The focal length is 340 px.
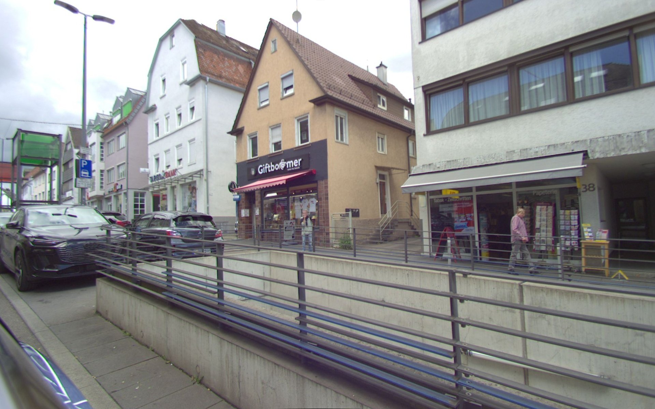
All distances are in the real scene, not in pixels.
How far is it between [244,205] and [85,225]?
12.6 metres

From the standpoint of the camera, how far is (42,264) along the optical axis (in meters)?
6.08

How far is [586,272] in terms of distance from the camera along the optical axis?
8.96 metres

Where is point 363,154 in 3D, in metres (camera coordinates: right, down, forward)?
(2.11, -2.48, 17.65)

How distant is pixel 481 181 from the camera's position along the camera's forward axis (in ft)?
30.8

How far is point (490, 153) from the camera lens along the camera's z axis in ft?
35.7

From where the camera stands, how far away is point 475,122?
11.4 meters

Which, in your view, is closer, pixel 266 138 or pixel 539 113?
pixel 539 113

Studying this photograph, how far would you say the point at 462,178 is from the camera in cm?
992

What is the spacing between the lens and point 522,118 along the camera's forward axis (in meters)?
10.3

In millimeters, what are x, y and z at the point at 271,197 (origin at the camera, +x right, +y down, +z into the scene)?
(-2766, -285, 18319)

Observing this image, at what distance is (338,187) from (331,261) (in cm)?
533

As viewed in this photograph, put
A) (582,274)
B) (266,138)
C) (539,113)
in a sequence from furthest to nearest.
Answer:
(266,138) → (539,113) → (582,274)

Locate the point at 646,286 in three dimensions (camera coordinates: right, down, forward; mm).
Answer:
(6958, 1734, 7312)

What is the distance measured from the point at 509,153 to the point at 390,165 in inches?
395

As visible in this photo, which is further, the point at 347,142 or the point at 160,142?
the point at 160,142

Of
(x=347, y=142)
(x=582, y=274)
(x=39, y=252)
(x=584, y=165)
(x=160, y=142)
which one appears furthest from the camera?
(x=160, y=142)

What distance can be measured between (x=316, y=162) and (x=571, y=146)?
32.5 ft

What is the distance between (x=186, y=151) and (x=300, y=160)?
12148 mm

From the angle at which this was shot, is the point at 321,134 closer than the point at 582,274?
No

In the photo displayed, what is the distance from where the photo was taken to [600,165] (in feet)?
31.9

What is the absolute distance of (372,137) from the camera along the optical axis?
1844 centimetres

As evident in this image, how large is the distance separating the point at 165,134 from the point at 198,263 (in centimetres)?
2074
